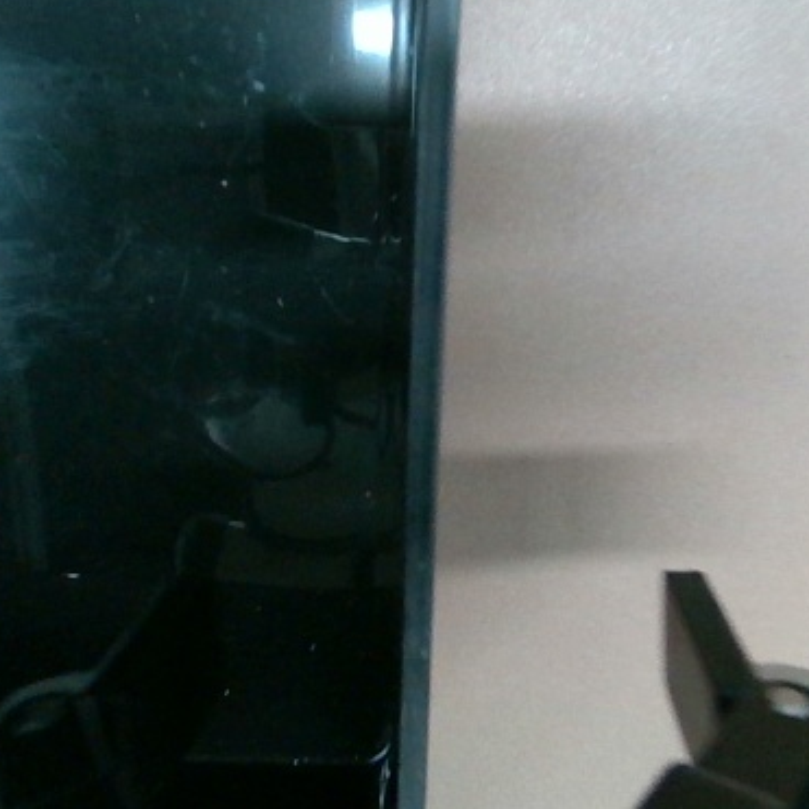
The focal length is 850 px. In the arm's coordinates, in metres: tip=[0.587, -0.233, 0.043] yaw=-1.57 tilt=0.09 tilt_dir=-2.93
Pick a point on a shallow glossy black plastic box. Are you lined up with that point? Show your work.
Shallow glossy black plastic box: at (125, 18)
Where the gripper would land: (440, 596)
Gap right in the image ≈ -0.066 m
Gap up in the image ≈ 0.113 m
Image right, in the arm's axes = (cos(yaw), sin(yaw)) = (cos(-1.57), sin(-1.57)) = (0.001, -1.000)
Image up, in the arm's axes = (-sin(yaw), cos(yaw)) = (1.000, 0.001)
Move = gap right × image right + gap up × image up = -0.066 × (0.001, -1.000) + 0.113 × (1.000, 0.001) = (0.113, 0.066) m
New position = tip + move = (0.587, -0.233) + (0.113, 0.066) = (0.700, -0.167) m
Length of the move = √(0.113² + 0.066²) = 0.131 m
Lined up (within 0.02 m)? 0.131 ≥ 0.02, so no
